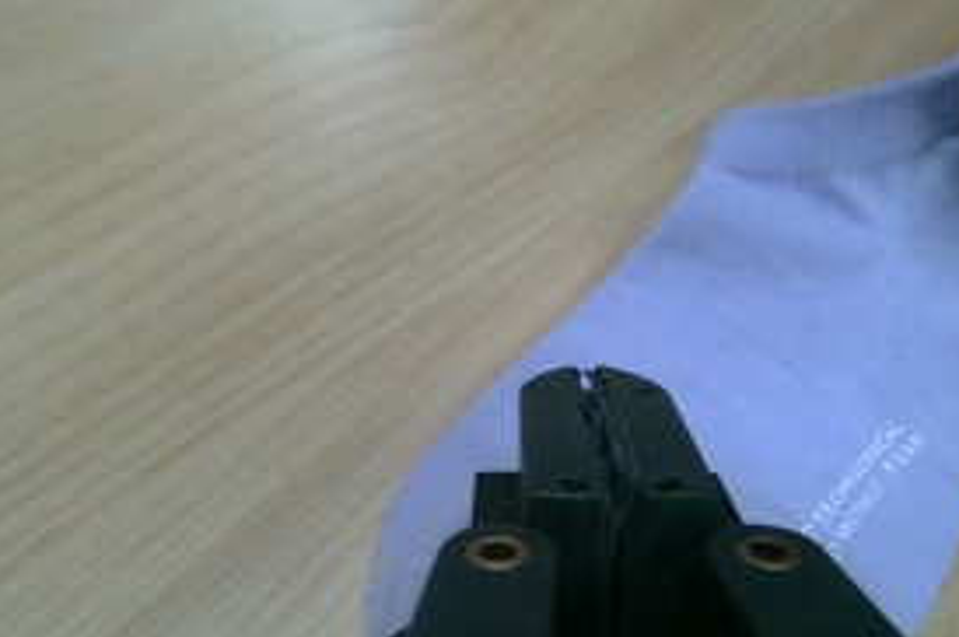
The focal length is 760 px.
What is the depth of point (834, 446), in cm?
14.0
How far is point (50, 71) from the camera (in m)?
0.185
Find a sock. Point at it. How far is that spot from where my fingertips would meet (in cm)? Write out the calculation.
Where the fingertips would meet: at (572, 439), depth ≈ 11.4 cm
Sock: at (869, 306), depth ≈ 16.0 cm
Ahead = object depth - fingertip depth = 16.0 - 11.4 = 4.6 cm
Right of the fingertips ≈ 6.7 cm
Down from the fingertips ≈ -2.5 cm
Straight-line distance = √(ahead² + right² + down²) = √(4.6² + 6.7² + (-2.5)²) = 8.5 cm
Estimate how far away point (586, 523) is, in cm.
7.8
